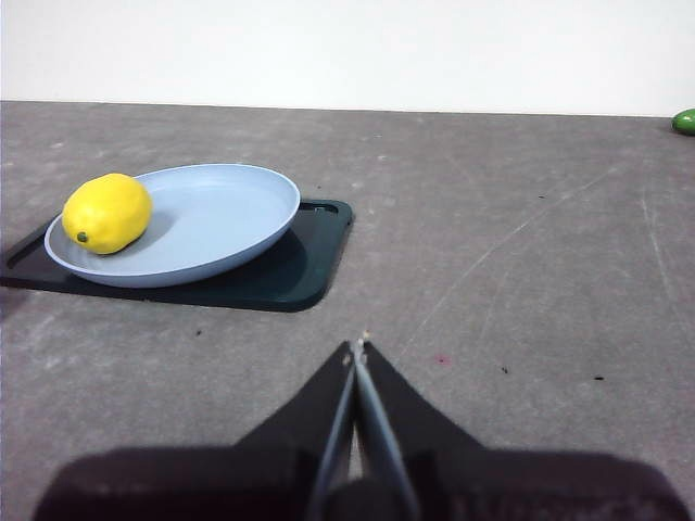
- Depth to point <354, 231>, please. Report lengths in centimetres.
= 43
- How far would I have to move to get from point <606, 351> to point <438, 162> in a straight line, in centimetres?
= 32
- Now find how far point <534, 46> is from point <554, 229>. Report lengths in centimetres.
= 36
- Is it point <534, 46> or point <554, 229> that's farther from the camera?
= point <534, 46>
- Given 39 cm, is point <606, 351> nearer the camera than that? Answer yes or no.
= yes
- Please tell me the depth of point <438, 162> as seen from the camera. Report lengths in centimetres.
= 56
